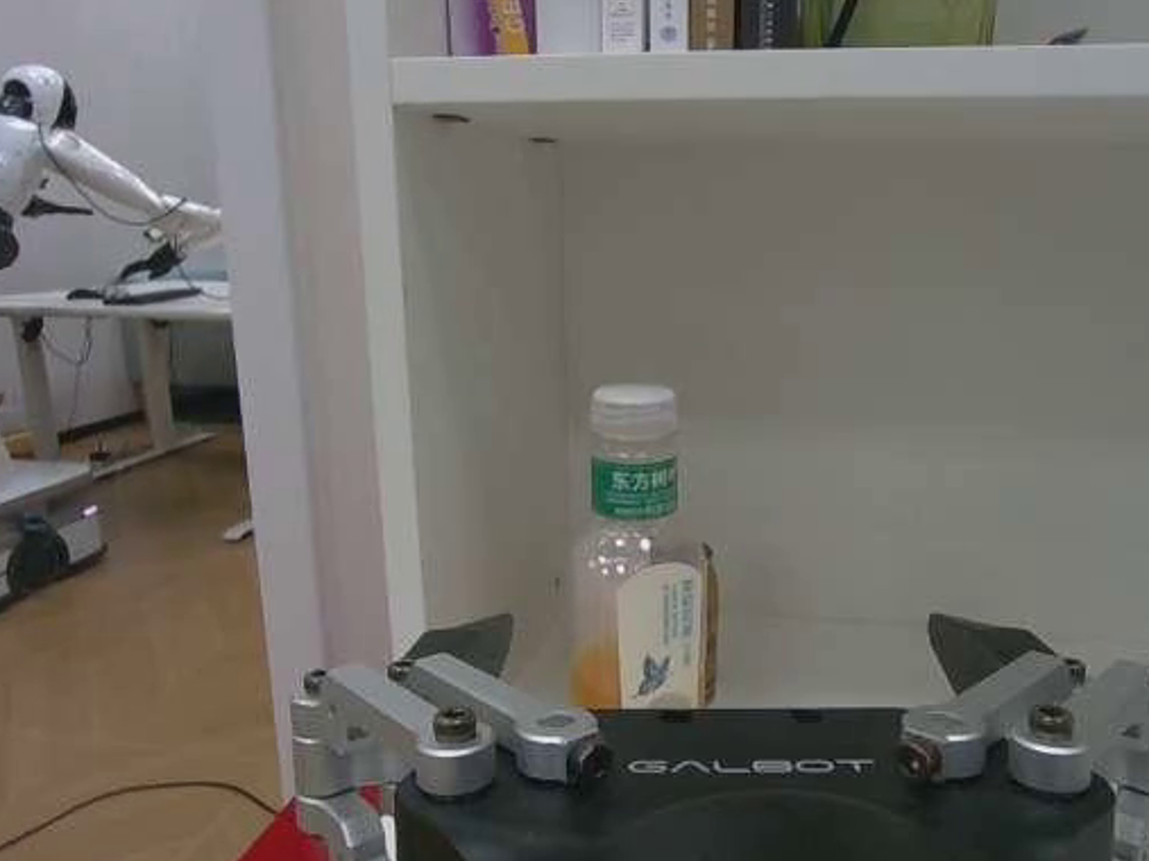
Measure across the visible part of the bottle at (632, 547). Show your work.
Real size ≈ 5.9 cm
Opposite edges: (576, 547), (701, 547)
Size in pixels = 701 − 576 = 125 px
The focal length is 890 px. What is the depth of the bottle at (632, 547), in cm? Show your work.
Distance = focal length × real size ÷ size in pixels = 890 × 5.9 ÷ 125 = 42.0 cm
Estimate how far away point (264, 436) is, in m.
0.680
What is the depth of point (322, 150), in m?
0.635
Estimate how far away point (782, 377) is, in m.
0.603
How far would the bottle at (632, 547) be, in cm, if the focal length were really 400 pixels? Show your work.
Distance = focal length × real size ÷ size in pixels = 400 × 5.9 ÷ 125 = 18.9 cm
